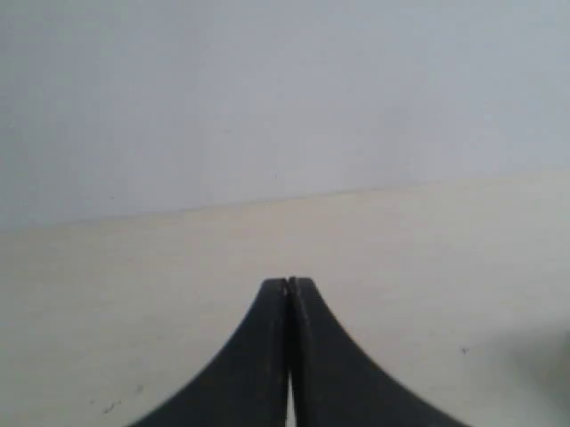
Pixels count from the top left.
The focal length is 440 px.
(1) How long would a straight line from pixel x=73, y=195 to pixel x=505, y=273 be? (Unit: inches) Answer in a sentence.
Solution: The real-world distance between pixel x=73, y=195 and pixel x=505, y=273 is approximately 22.7 inches.
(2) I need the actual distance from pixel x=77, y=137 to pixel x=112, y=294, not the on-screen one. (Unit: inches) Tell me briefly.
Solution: The Euclidean distance from pixel x=77, y=137 to pixel x=112, y=294 measures 9.3 inches.
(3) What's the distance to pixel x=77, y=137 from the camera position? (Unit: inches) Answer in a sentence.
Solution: The distance from the camera to pixel x=77, y=137 comes out to 23.4 inches.
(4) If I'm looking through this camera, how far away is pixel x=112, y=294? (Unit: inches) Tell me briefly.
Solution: The camera sees pixel x=112, y=294 at a depth of 18.9 inches.
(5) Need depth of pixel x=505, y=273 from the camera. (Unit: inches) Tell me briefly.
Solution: Pixel x=505, y=273 appears at a camera distance of 20.8 inches.
